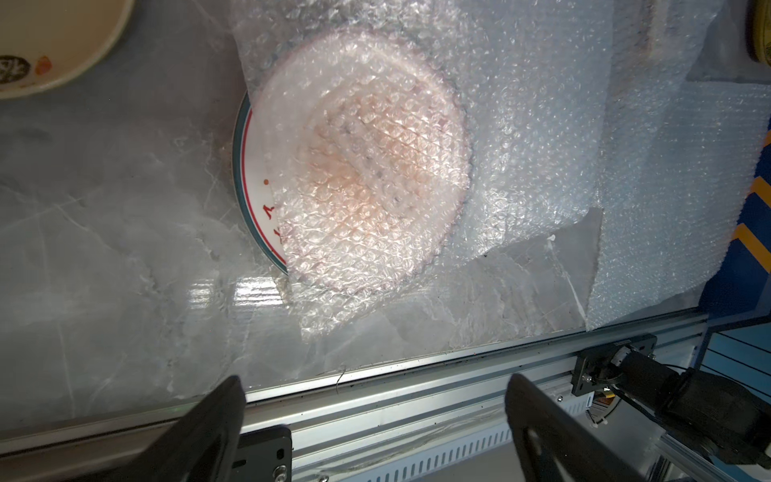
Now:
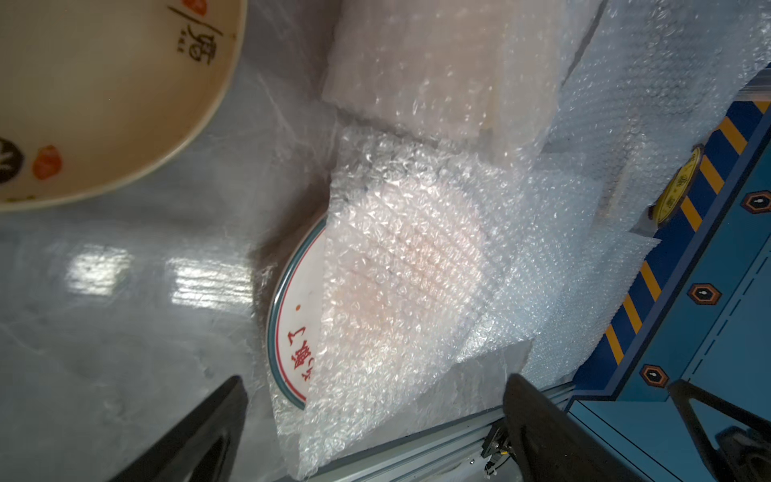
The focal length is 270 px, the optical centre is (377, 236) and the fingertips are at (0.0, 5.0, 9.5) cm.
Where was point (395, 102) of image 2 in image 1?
out of view
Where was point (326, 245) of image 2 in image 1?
[260, 120]
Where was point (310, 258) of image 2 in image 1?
[253, 135]
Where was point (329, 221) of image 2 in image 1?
[251, 94]
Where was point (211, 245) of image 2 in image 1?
[182, 135]
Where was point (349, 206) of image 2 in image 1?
[266, 75]
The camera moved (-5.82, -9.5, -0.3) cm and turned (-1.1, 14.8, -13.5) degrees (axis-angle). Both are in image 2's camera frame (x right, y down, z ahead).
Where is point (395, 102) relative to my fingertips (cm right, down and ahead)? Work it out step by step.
In image 1: out of view, so can't triangulate
Depth by eye ≈ 11.4 cm
Right of the camera ≈ 0.8 cm
Down from the camera ≈ -5.3 cm
From the fingertips = (right, down, depth) - fingertips = (0.8, -5.3, 11.4) - (0.0, 5.0, 9.5) = (0.8, -10.3, 1.9) cm
Is that point where the fingertips would close? no
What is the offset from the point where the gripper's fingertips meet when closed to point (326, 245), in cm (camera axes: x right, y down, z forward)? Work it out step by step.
In image 1: (260, 120)
Lens distortion: small
Corrected for the turn = (260, 120) rotated by (1.1, -14.8, 13.5) degrees = (202, 59)
Disparity in y = 59 - 245 = -186 px
Pixels from centre = 59 - 236 = -177 px
Depth = (focal length × move down - pixels from centre × move ahead) / disparity = (270 × (-9.5) - (-177) × (-0.3)) / (-186) = (-2565 - 53.1) / (-186) = -2618.1 / (-186) = 14.1 cm
Right of the camera = (x - centre x) × depth / focal length = (326 - 377) × 14.1 / 270 = -2.7 cm
Down from the camera = (y - centre y) × depth / focal length = (245 - 236) × 14.1 / 270 = 0.5 cm
From the fingertips = (right, down, depth) - fingertips = (-2.7, 0.5, 14.1) - (0.0, 5.0, 9.5) = (-2.7, -4.5, 4.6) cm
Is that point where the fingertips would close? no
